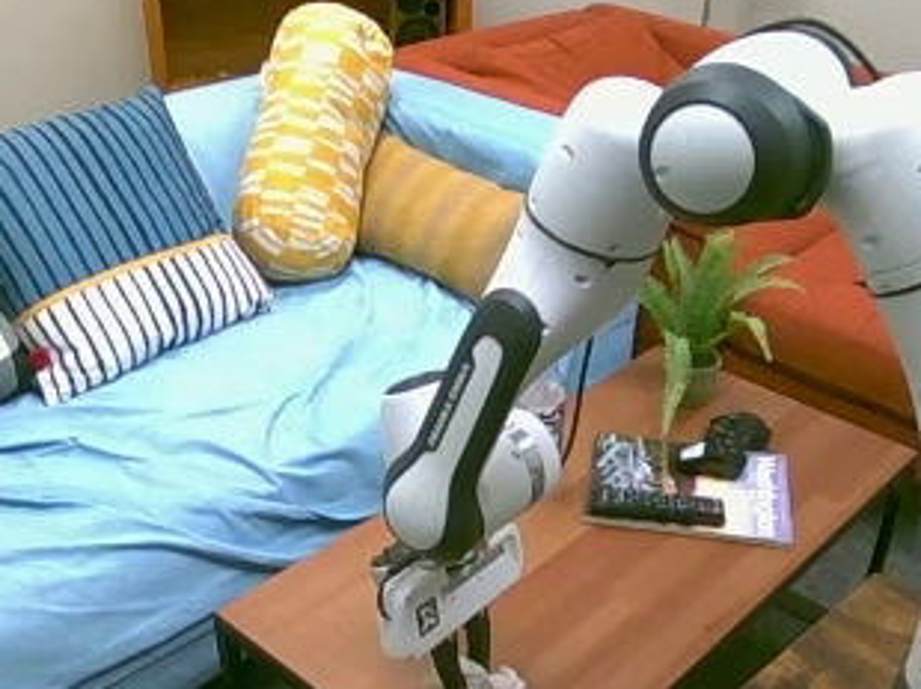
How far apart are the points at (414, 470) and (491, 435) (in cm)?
8.2
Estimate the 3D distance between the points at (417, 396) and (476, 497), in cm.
14.8
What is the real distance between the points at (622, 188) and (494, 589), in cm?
49.0
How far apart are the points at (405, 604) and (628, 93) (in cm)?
50.0
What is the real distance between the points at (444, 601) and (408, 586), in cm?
5.6
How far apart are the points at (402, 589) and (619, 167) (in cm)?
44.9
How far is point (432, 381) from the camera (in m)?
1.084
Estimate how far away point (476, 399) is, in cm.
93.3
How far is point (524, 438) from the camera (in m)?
1.044
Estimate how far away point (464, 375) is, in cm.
93.2
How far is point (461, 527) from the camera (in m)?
0.977
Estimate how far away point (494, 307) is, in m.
0.906
